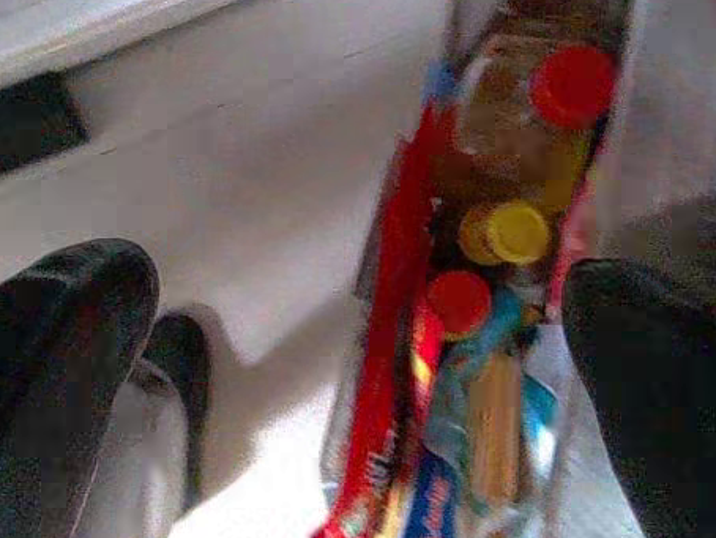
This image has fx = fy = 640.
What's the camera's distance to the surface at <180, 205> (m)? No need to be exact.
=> ~0.61 m
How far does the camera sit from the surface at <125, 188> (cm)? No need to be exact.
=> ~61 cm
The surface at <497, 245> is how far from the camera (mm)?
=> ~312 mm
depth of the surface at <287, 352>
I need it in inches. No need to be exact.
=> ~25 in
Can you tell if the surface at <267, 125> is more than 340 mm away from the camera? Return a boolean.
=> true
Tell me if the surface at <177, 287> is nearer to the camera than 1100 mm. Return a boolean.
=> true
